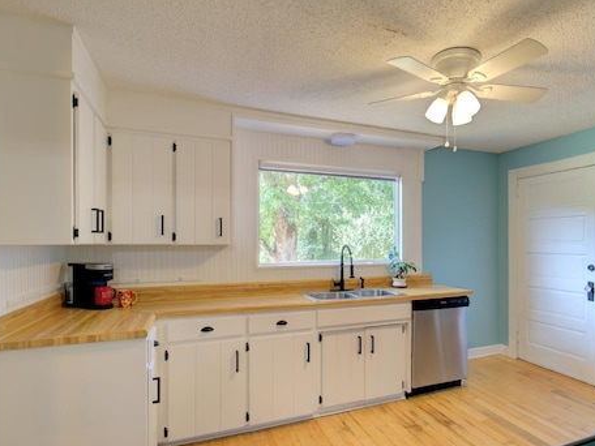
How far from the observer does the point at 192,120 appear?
280 centimetres

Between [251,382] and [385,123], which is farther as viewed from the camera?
[385,123]

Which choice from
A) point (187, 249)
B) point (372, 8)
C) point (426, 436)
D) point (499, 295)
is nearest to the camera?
point (372, 8)

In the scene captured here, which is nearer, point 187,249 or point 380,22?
point 380,22

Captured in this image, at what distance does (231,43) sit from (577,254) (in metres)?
3.42

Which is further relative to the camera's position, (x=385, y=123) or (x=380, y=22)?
(x=385, y=123)

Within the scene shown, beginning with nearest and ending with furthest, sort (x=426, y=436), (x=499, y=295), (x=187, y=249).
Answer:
(x=426, y=436)
(x=187, y=249)
(x=499, y=295)

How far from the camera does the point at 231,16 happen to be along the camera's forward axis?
5.83 feet

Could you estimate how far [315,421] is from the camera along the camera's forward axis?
102 inches

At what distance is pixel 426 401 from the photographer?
9.28 feet

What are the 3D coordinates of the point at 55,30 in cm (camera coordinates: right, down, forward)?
(-115, -92, 197)

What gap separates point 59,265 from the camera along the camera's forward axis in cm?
269

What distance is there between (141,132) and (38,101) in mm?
779

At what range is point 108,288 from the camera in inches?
98.2

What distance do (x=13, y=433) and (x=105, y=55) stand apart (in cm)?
195

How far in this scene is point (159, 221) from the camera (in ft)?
8.85

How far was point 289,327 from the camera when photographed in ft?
8.51

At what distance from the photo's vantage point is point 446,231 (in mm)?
3818

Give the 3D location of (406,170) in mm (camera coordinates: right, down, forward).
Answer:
(1149, -545, 3680)

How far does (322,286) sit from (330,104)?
5.10 ft

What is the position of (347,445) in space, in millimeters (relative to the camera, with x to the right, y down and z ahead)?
(335, 1455, 2259)

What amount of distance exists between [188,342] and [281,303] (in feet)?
2.16

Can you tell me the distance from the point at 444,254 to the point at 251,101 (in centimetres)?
252
